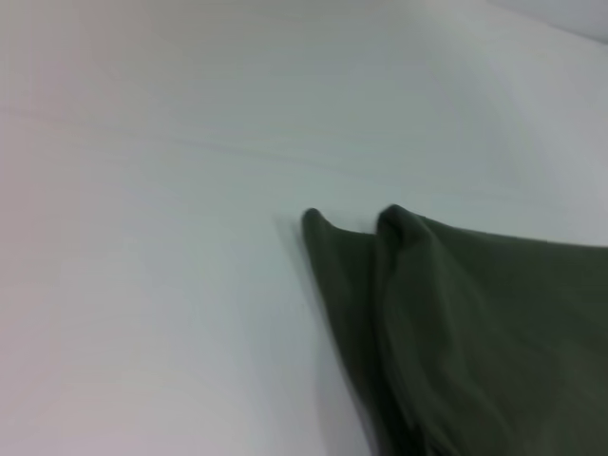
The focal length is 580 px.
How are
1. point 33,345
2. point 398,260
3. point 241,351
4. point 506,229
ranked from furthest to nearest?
point 506,229 > point 398,260 > point 241,351 > point 33,345

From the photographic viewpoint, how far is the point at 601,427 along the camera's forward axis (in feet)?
0.97

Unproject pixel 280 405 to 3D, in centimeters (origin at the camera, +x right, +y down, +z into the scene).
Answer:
(-0.7, 7.4, 24.7)

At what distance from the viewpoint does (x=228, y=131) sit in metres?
0.40

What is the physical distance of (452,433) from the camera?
23.4 cm

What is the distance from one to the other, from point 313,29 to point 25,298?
0.45 meters

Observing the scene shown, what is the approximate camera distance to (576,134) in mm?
644

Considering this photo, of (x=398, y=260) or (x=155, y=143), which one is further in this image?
(x=155, y=143)

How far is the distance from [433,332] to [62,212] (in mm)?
188

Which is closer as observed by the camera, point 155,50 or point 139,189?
point 139,189

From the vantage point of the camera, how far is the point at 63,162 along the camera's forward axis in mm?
317

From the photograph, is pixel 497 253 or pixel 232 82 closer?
pixel 497 253

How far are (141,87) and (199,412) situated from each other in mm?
254

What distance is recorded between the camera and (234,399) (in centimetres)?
24.1

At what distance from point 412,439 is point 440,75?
0.48m

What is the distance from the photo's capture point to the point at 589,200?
1.710 ft

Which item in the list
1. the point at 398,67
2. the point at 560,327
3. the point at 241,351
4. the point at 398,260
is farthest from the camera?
the point at 398,67

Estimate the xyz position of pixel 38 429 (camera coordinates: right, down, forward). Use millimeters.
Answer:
(-90, 69, 203)

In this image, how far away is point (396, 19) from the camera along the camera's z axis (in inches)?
29.02

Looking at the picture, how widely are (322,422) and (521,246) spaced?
213 millimetres

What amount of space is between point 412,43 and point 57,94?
0.45 m

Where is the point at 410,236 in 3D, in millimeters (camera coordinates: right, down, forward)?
(61, 2, 314)

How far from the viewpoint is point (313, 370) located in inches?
10.54
